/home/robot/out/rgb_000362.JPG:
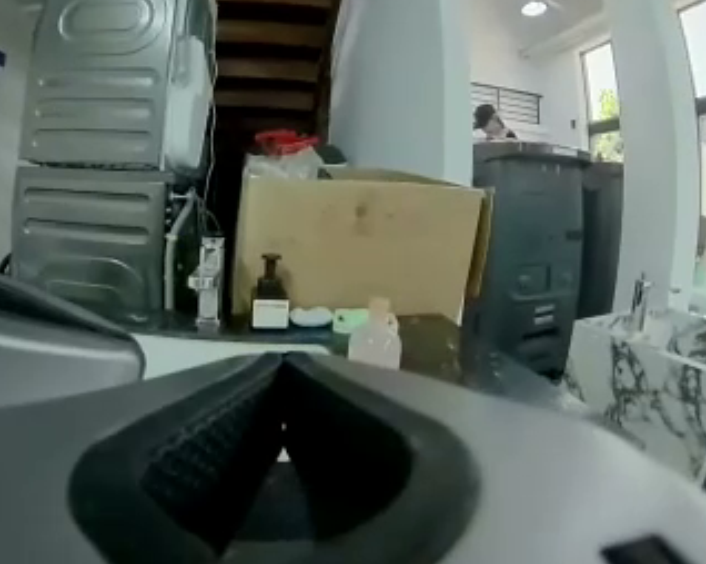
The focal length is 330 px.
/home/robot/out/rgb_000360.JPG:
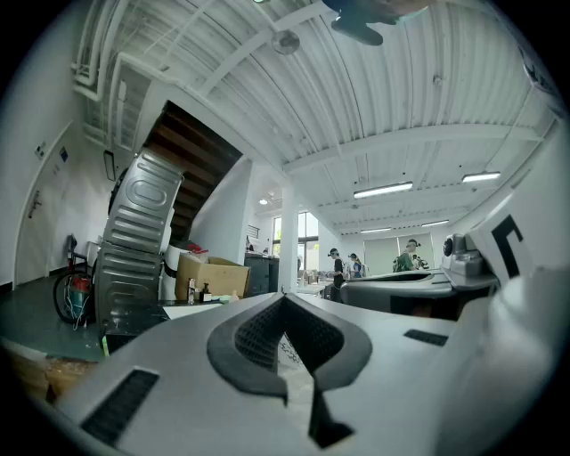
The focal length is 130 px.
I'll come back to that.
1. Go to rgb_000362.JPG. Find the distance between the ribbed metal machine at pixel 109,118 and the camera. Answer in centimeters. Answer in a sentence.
It's about 68.0 cm away.
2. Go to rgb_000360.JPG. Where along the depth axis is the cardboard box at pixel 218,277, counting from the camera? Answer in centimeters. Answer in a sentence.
The camera is 103.8 cm from the cardboard box at pixel 218,277.
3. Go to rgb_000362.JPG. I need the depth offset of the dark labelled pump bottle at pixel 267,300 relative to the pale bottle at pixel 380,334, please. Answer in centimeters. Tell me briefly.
9.6 cm farther.
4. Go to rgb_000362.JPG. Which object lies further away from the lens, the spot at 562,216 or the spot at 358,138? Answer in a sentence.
The spot at 358,138, it's more distant.
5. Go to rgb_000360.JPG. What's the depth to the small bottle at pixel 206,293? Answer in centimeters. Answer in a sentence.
It's 87.0 cm away.
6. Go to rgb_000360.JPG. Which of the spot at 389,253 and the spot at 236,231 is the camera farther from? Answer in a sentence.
I'd go with the spot at 389,253.
